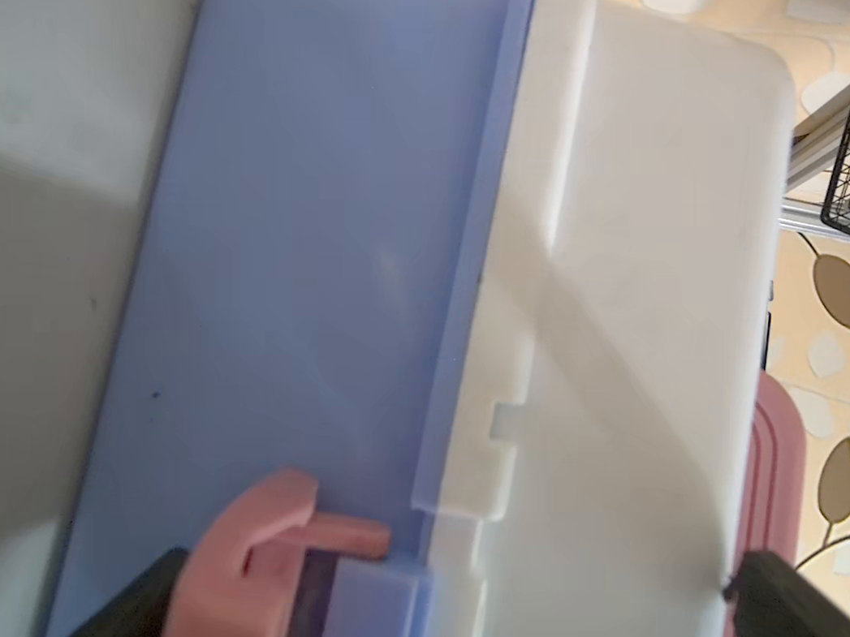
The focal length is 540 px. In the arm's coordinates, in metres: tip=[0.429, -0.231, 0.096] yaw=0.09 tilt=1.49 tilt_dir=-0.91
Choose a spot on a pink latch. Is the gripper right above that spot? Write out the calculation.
Pink latch: at (235, 595)
Where the gripper would land: (468, 585)
Gap right in the picture ≈ 0.007 m, ignoring height (the point only appears left of the landing spot because of the viewpoint)
Gap up in the picture ≈ 0.030 m
Picture right, in the arm's axes = (cos(yaw), sin(yaw)) = (cos(0.09), sin(0.09)) = (0.996, 0.090)
Picture up, in the arm's axes = (-sin(yaw), cos(yaw)) = (-0.090, 0.996)
Move = gap right × picture right + gap up × picture up = 0.007 × (0.996, 0.090) + 0.030 × (-0.090, 0.996) = (0.004, 0.031) m
New position = tip + move = (0.429, -0.231) + (0.004, 0.031) = (0.433, -0.200) m
Distance to move = √(0.004² + 0.031²) = 0.031 m
Lined up (within 0.02 m)? 0.031 ≥ 0.02, so no
